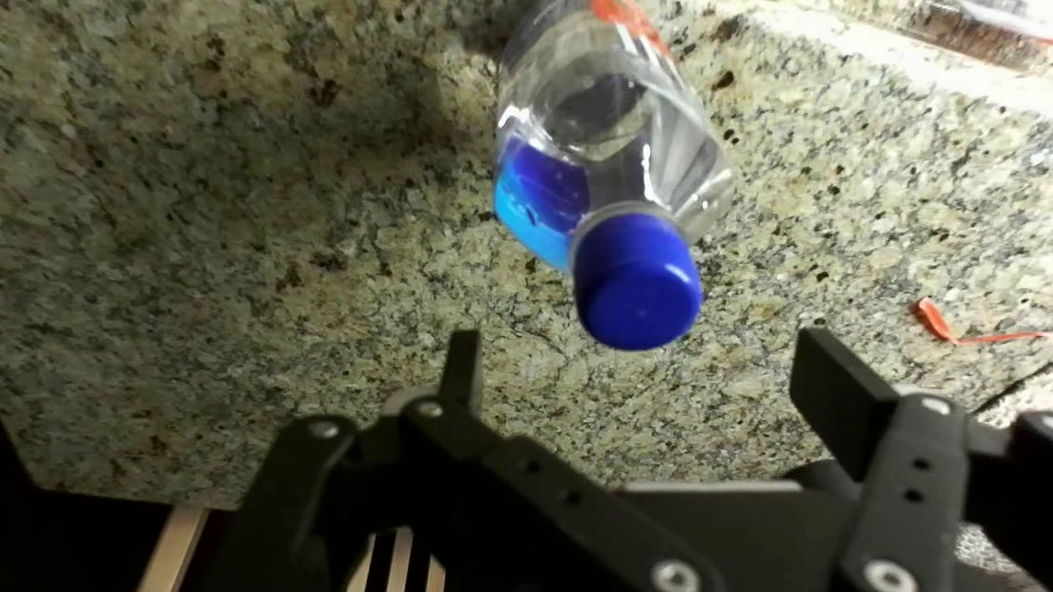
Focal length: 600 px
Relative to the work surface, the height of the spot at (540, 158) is 12.5 cm.
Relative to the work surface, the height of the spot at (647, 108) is 12.8 cm.
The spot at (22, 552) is 3.4 cm above the work surface.
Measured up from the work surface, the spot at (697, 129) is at 12.9 cm.
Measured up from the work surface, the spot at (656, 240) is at 17.1 cm.
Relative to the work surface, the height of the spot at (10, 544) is 3.4 cm.
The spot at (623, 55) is 10.7 cm above the work surface.
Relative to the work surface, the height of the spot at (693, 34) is 0.0 cm.
